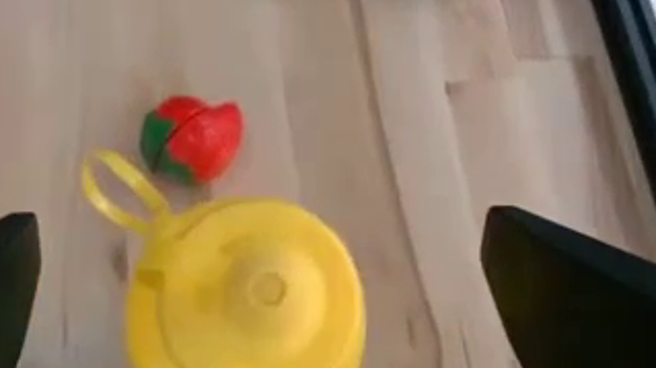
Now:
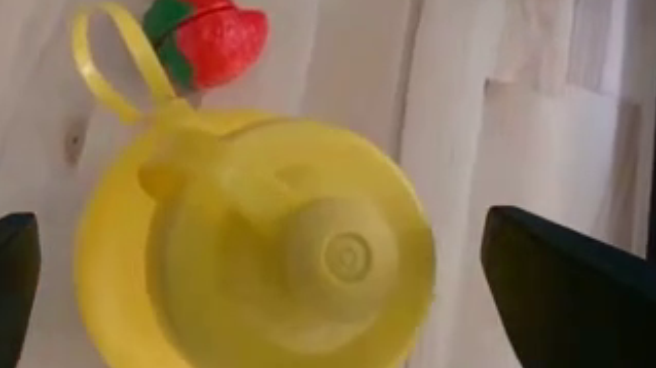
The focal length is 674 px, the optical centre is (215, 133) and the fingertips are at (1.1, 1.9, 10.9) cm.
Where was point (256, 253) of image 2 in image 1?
[218, 308]
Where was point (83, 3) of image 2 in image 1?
[87, 151]
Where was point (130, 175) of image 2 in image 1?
[138, 280]
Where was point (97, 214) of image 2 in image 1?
[133, 316]
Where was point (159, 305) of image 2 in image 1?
[178, 365]
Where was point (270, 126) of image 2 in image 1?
[208, 217]
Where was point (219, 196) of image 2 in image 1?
[186, 278]
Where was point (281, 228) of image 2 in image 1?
[225, 286]
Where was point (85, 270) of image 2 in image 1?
[139, 359]
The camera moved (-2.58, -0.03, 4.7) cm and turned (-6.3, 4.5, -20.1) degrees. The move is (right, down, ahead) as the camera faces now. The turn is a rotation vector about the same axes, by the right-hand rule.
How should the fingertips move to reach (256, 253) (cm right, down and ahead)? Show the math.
Same point in image 1: (218, 308)
Lens distortion: small
Corrected for the turn = (218, 308) rotated by (6.3, -4.5, 20.1) degrees = (120, 214)
Parallax in x = 120 - 256 = -136 px
Pixels from centre = 120 - 215 = -95 px
Depth = (focal length * move right - pixels from centre * move ahead) / parallax = (674 * (-2.58) - (-95) * 4.7) / (-136) = (-1738.92 - (-446.5)) / (-136) = -1292.42 / (-136) = 9.5 cm
Right of the camera = (x - centre x) * depth / focal length = (256 - 215) * 9.5 / 674 = 0.6 cm
Down from the camera = (y - centre y) * depth / focal length = (253 - 133) * 9.5 / 674 = 1.7 cm
From the fingertips = (right, down, depth) - fingertips = (0.6, 1.7, 9.5) - (1.1, 1.9, 10.9) = (-0.5, -0.2, -1.4) cm
Would the fingertips close on that exact spot? yes
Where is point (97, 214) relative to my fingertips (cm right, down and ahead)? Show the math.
Same point in image 1: (133, 316)
Lens distortion: small
Corrected for the turn = (133, 316) rotated by (6.3, -4.5, 20.1) degrees = (37, 194)
Parallax in x = 37 - 97 = -60 px
Pixels from centre = 37 - 215 = -178 px
Depth = (focal length * move right - pixels from centre * move ahead) / parallax = (674 * (-2.58) - (-178) * 4.7) / (-60) = (-1738.92 - (-836.6)) / (-60) = -902.32 / (-60) = 15.0 cm
Right of the camera = (x - centre x) * depth / focal length = (97 - 215) * 15.0 / 674 = -2.6 cm
Down from the camera = (y - centre y) * depth / focal length = (214 - 133) * 15.0 / 674 = 1.8 cm
From the fingertips = (right, down, depth) - fingertips = (-2.6, 1.8, 15.0) - (1.1, 1.9, 10.9) = (-3.7, -0.1, 4.1) cm
Would the fingertips close on that exact spot? no
